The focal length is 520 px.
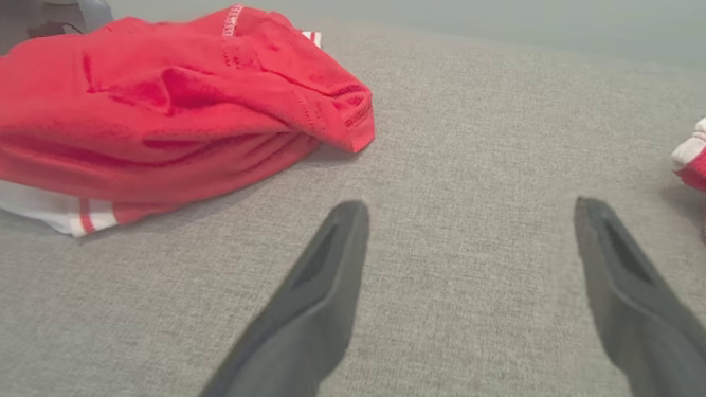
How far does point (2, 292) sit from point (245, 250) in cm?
9.0

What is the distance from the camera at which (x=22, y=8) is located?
4.841ft

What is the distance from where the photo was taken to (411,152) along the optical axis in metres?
0.279

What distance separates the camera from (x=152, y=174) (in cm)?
23.4

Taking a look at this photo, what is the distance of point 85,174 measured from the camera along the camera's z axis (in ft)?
0.757

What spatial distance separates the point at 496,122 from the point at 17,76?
0.769 ft

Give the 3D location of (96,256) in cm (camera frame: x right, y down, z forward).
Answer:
(-10.2, 2.4, 24.1)

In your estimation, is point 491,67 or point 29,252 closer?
point 29,252

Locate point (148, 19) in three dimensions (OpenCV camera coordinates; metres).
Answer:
(-0.291, -0.262, 0.836)

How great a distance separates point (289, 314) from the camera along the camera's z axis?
8.0 centimetres

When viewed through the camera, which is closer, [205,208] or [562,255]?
[562,255]

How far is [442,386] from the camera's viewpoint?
0.181 meters

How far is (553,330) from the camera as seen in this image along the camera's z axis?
19.0 centimetres

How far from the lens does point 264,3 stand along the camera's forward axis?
2.495 feet

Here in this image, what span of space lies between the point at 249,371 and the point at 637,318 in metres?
0.053

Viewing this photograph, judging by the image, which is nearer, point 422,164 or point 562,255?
point 562,255

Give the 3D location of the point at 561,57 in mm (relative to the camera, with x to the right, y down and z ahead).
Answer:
(168, -115, 397)

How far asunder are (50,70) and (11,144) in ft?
0.192

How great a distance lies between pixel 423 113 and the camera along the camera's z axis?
310mm

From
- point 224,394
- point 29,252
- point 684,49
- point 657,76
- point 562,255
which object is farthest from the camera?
point 684,49

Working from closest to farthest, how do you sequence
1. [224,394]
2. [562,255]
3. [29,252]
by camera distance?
[224,394] < [562,255] < [29,252]

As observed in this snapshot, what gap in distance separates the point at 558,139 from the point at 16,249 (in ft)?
0.858

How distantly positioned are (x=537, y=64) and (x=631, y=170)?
6.04 inches
